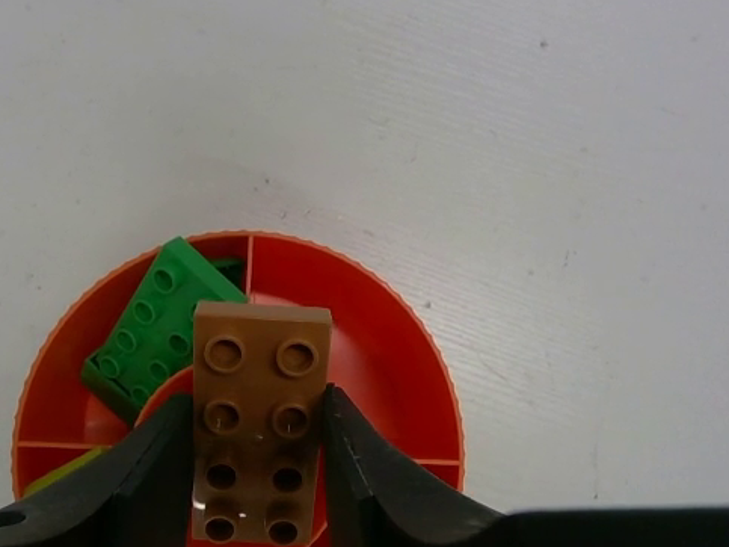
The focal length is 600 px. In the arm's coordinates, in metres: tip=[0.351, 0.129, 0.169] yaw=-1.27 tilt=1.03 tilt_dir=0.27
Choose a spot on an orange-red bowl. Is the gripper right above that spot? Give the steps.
Orange-red bowl: at (399, 367)
Spot straight below the gripper: (259, 403)
Error right in the image ≈ 0.052 m
Error up in the image ≈ 0.014 m
Image right, in the arm's axes = (cos(yaw), sin(yaw)) = (cos(-1.27), sin(-1.27)) = (0.296, -0.955)
Image up, in the arm's axes = (-sin(yaw), cos(yaw)) = (0.955, 0.296)
Move = error right * image right + error up * image up = 0.052 * (0.296, -0.955) + 0.014 * (0.955, 0.296) = (0.029, -0.046) m
Target = tip + move = (0.351, 0.129) + (0.029, -0.046) = (0.380, 0.083) m
Length of the move = sqrt(0.029^2 + (-0.046)^2) = 0.054 m
Lined up (within 0.02 m)? 0.054 >= 0.02, so no
